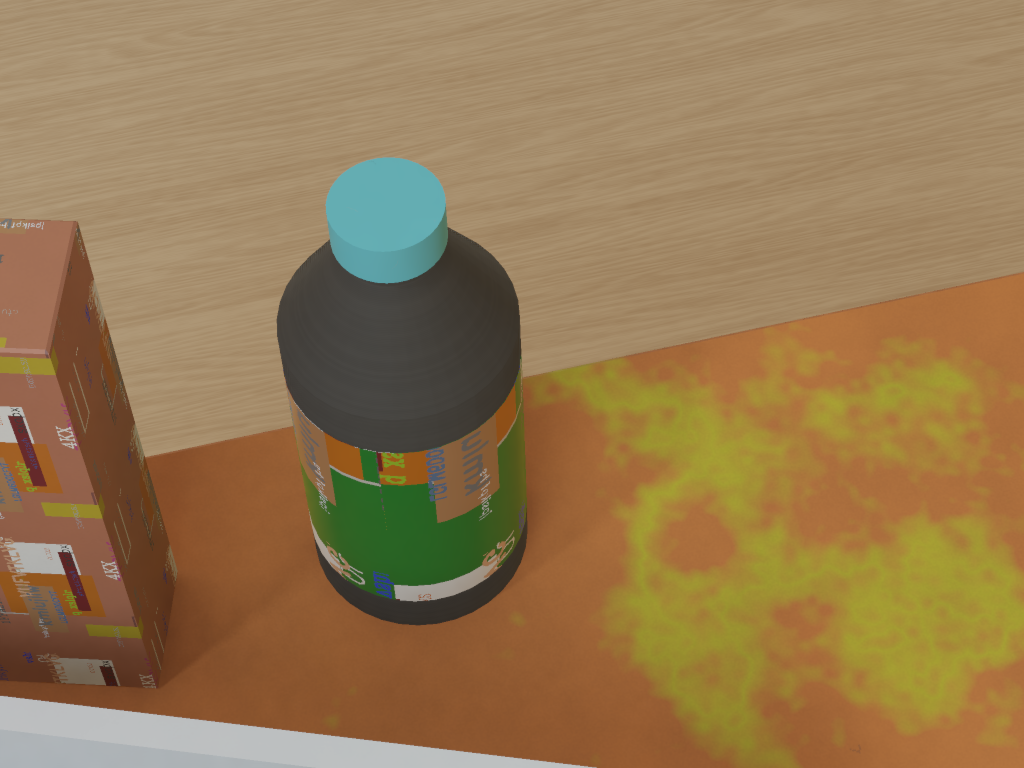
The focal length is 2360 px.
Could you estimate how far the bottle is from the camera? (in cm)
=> I'd say 60.9cm.
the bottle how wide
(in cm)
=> roughly 6.3cm
